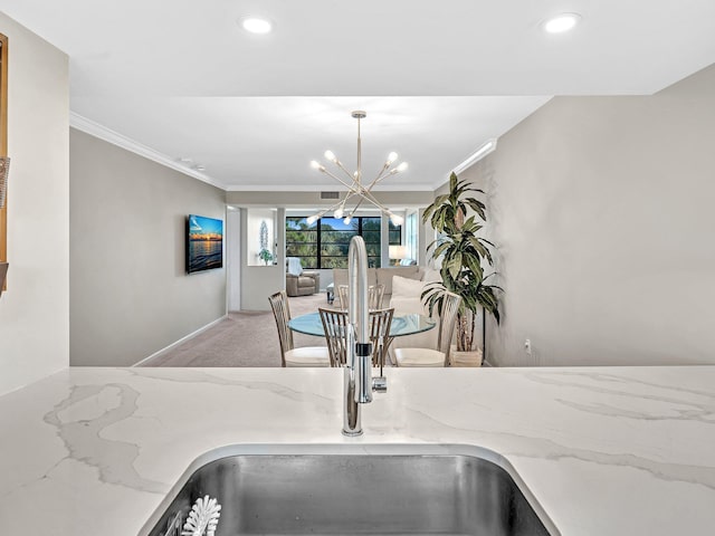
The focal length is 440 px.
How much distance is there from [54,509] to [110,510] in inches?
3.5

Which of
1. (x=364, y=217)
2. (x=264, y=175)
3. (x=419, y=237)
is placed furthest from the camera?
(x=364, y=217)

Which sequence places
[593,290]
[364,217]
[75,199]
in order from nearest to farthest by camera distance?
[593,290], [75,199], [364,217]

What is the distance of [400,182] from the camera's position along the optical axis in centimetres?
732

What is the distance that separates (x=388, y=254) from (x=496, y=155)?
539 centimetres

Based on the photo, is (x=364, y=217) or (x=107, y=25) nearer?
(x=107, y=25)

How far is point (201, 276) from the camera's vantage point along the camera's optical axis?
257 inches

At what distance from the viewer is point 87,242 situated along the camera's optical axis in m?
3.82

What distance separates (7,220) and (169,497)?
1077mm

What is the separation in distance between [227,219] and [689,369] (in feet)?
24.6

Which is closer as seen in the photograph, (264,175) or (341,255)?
(264,175)

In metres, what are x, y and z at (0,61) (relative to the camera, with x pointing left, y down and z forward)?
(1.07, -0.62, 1.31)

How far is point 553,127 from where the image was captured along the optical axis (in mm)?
3160

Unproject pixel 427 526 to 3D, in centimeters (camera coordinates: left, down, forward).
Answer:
(-15, 55, 94)

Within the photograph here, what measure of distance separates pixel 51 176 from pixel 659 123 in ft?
8.52

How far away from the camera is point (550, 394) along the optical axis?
4.15 feet

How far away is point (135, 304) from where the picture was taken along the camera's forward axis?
4609 mm

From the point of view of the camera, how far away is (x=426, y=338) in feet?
14.5

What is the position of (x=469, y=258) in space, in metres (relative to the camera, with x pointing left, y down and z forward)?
(-1.04, -0.09, 4.04)

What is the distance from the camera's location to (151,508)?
2.29ft

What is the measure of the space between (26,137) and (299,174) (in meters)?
5.15

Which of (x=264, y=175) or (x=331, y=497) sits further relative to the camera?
(x=264, y=175)

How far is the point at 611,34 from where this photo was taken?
5.15ft
